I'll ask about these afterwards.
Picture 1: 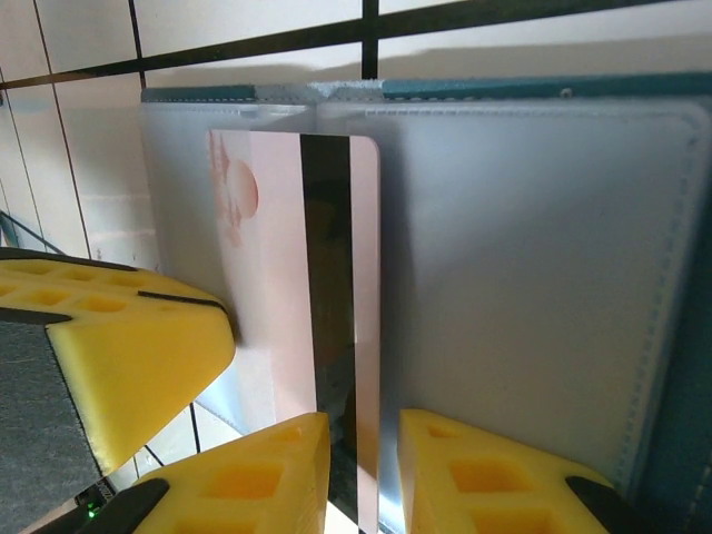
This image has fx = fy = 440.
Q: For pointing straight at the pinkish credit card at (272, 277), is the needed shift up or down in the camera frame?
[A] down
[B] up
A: B
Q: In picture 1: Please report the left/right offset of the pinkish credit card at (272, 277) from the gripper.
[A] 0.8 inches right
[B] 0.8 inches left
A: B
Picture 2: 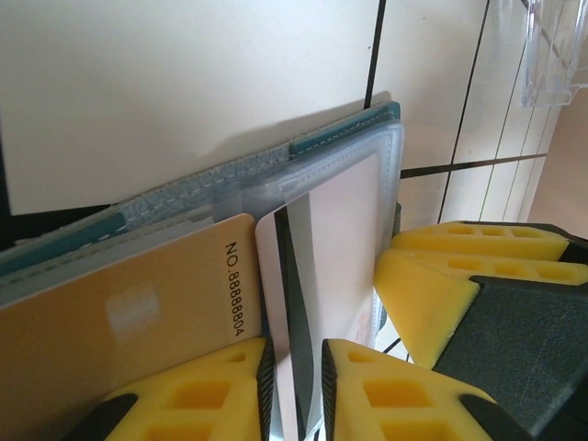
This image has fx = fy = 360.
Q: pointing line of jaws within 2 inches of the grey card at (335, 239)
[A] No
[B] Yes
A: B
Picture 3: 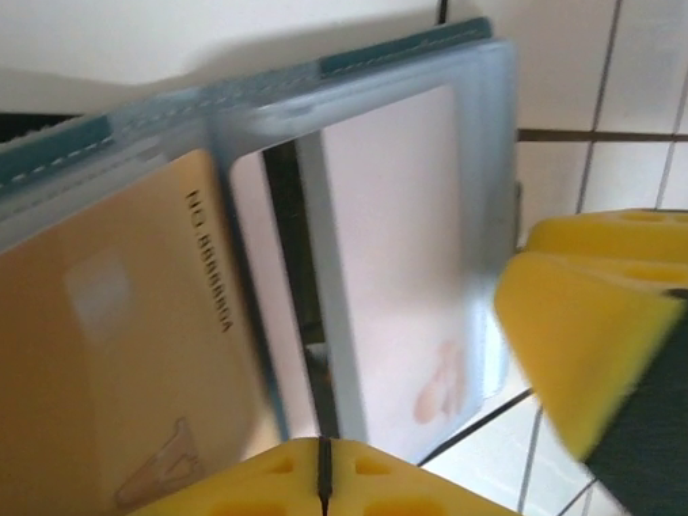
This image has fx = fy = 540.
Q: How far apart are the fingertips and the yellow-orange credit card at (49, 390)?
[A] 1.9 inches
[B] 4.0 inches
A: A
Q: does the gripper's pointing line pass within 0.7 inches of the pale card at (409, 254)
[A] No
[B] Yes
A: A
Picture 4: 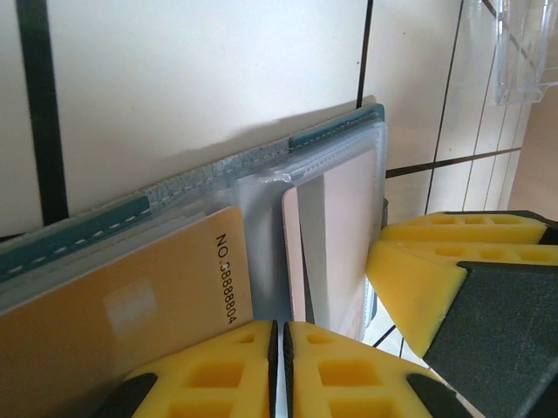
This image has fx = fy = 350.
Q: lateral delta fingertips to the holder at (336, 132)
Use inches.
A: 0.7 inches right.
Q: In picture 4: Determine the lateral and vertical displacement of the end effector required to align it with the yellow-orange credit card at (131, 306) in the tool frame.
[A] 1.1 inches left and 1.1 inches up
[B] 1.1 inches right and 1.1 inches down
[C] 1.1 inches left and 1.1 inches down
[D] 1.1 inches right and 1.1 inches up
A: A
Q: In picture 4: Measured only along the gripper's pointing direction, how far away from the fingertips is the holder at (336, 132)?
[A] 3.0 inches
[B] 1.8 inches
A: B
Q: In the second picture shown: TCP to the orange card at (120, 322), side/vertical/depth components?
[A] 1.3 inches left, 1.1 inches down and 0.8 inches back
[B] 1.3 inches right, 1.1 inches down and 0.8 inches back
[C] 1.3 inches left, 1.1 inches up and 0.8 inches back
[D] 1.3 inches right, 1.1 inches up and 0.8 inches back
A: C
